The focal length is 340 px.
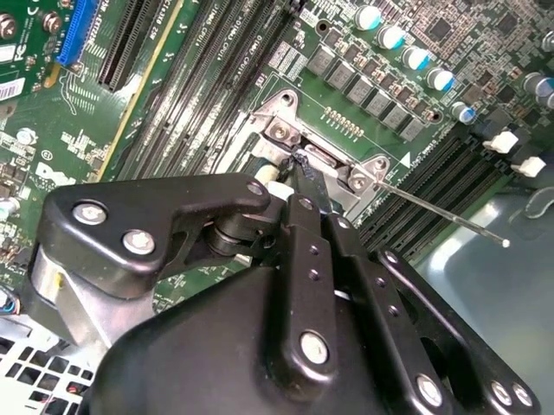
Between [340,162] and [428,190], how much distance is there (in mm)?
48

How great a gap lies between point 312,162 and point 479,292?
10.5cm

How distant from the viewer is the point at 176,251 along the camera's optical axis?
9.8cm

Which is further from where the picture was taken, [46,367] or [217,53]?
[46,367]

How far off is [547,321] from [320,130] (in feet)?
0.40

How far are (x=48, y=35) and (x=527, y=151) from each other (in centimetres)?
19.8

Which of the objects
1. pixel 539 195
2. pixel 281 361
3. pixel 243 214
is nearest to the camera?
pixel 281 361

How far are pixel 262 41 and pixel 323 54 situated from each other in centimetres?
2.6

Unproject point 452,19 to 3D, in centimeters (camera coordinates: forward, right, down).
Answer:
(13.8, 7.2, -7.6)

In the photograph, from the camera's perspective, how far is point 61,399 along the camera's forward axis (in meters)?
0.24

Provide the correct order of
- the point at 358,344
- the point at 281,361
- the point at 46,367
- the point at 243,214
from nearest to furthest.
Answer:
the point at 281,361 < the point at 358,344 < the point at 243,214 < the point at 46,367

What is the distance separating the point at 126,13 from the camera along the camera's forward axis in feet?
0.42

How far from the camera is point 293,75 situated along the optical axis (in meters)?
0.15

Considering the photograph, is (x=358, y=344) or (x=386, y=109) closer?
(x=358, y=344)

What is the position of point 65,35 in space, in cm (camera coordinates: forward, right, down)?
(13.0, -8.1, -6.5)

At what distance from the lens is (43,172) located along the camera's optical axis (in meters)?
0.17

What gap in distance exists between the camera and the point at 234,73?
14.8 cm

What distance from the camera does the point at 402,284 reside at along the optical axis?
0.378ft

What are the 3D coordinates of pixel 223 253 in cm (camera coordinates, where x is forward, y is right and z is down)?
(11.3, -1.7, 1.6)

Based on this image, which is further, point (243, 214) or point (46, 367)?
point (46, 367)

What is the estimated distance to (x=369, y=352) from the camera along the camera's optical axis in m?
0.08

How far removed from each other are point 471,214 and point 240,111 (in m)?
0.14

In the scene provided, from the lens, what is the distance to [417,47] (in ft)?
0.47
